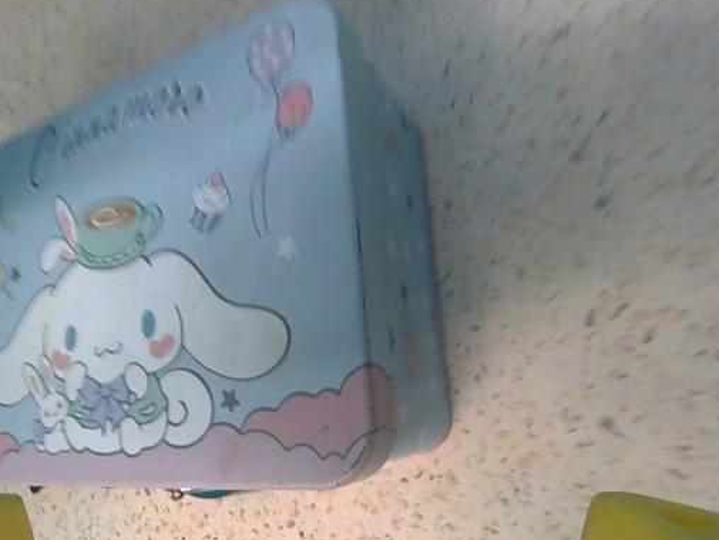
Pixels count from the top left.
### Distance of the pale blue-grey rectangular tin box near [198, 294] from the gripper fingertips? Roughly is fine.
3 inches

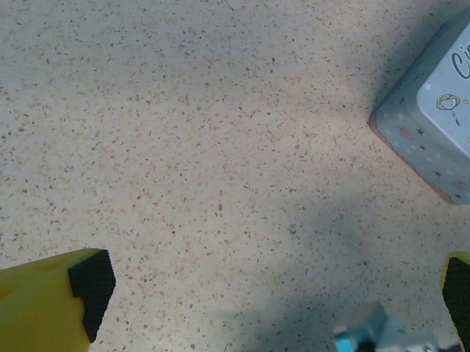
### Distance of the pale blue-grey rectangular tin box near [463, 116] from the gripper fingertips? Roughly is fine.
9 inches

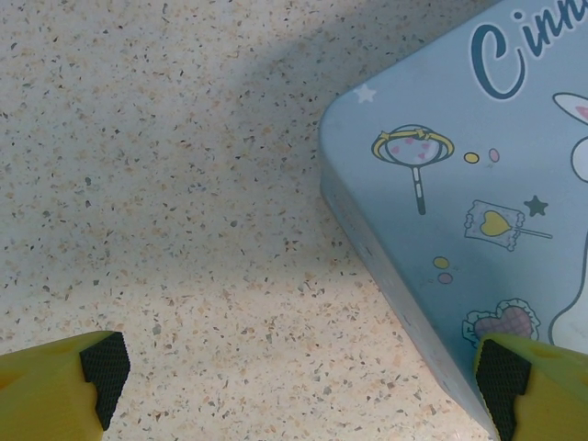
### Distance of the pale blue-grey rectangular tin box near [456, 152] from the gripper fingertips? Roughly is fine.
3 inches

